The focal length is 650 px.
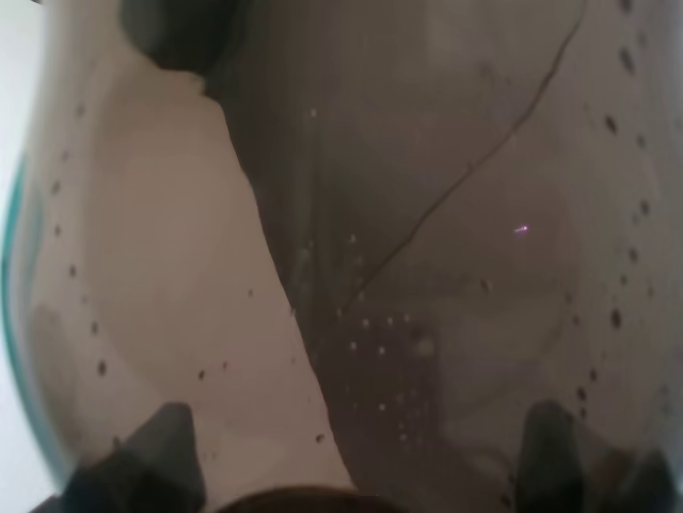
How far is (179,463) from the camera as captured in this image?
104 mm

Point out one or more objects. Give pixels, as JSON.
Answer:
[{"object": "bottle", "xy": [352, 258]}]

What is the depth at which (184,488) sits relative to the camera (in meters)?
0.11

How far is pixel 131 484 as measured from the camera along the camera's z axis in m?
0.09

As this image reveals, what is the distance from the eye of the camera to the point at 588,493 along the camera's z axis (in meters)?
0.09

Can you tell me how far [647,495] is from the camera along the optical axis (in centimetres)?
8.3
